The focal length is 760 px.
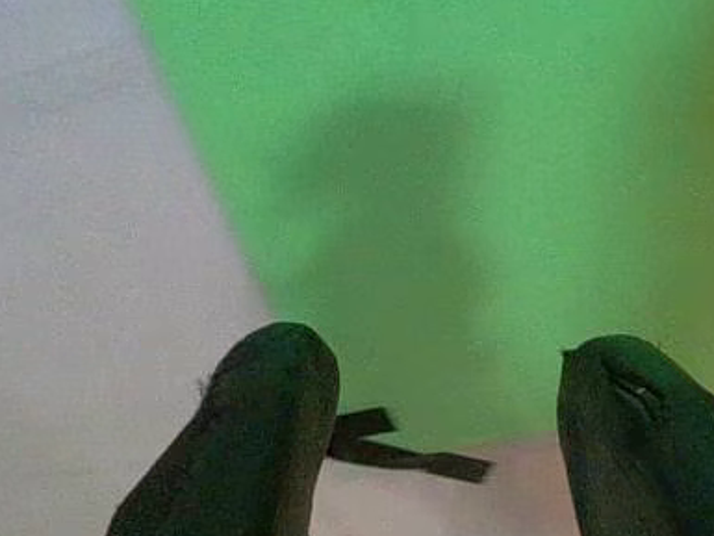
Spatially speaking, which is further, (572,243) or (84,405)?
(84,405)

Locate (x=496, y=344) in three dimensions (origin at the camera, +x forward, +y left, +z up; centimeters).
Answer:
(29.7, -5.5, -3.0)

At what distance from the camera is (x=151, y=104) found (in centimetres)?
23.6

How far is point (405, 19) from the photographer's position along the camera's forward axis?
0.722 feet

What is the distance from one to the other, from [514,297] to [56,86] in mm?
171

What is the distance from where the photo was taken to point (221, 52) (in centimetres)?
22.6

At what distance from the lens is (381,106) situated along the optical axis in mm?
236

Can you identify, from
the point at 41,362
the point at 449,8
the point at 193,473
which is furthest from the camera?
the point at 41,362

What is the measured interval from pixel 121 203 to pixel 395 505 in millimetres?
200

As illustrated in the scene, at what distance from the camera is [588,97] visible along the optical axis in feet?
0.771

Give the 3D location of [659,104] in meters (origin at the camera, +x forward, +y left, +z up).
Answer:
(0.237, -0.095, 0.051)

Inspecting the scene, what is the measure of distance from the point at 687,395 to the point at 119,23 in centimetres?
19.5

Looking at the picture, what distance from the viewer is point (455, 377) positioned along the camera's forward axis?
309mm

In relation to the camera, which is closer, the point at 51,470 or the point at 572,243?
the point at 572,243

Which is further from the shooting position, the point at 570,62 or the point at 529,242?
the point at 529,242

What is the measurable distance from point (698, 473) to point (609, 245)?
213mm

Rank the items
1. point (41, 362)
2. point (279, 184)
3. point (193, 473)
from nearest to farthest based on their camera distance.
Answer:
point (193, 473) < point (279, 184) < point (41, 362)

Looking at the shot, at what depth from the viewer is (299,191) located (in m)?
0.254

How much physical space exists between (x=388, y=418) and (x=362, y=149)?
0.131 m

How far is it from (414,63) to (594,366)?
6.13 inches

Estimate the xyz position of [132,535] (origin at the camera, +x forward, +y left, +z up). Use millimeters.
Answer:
(65, 19, -23)

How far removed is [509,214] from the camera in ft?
0.854

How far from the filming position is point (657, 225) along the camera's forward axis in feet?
0.864
